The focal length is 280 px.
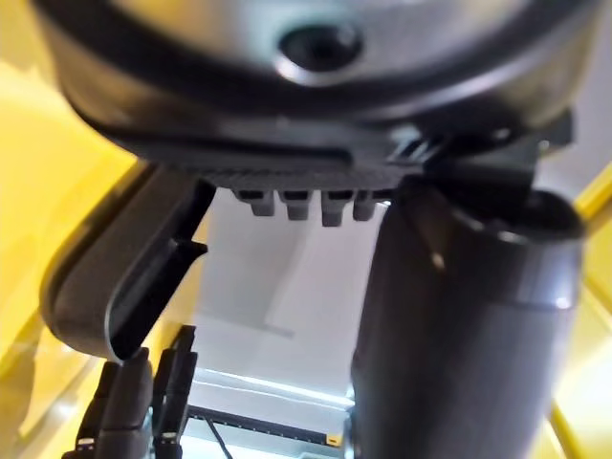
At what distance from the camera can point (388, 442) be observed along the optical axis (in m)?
0.060

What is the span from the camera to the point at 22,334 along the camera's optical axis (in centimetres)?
15.8

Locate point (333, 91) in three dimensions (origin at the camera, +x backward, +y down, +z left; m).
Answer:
(-0.047, -0.026, -0.002)

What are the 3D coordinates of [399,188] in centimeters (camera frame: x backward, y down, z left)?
(-6.0, -1.2, -1.7)

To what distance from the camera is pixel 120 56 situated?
0.045 metres

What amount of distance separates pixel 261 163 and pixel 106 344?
0.194m

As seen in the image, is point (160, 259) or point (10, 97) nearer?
point (10, 97)

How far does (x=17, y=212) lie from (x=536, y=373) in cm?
20.2

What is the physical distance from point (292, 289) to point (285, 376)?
14.29 inches

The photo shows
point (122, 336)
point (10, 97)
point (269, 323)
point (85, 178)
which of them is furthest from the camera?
point (269, 323)

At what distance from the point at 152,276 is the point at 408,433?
0.869 feet

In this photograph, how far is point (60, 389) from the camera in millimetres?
214

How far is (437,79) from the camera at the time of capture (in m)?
0.045

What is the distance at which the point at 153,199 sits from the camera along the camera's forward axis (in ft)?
0.780

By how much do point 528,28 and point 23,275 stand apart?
0.219m

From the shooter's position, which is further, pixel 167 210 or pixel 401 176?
pixel 167 210

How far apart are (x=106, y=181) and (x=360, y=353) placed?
8.55 inches

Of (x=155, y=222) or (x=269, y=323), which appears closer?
(x=155, y=222)

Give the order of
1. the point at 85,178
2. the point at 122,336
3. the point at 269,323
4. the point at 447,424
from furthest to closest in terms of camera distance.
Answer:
1. the point at 269,323
2. the point at 122,336
3. the point at 85,178
4. the point at 447,424

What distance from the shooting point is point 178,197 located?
0.250m

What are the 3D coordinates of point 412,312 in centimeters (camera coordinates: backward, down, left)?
(-5.4, 1.3, -1.8)

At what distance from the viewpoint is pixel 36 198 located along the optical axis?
142 mm

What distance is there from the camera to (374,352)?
0.064 metres
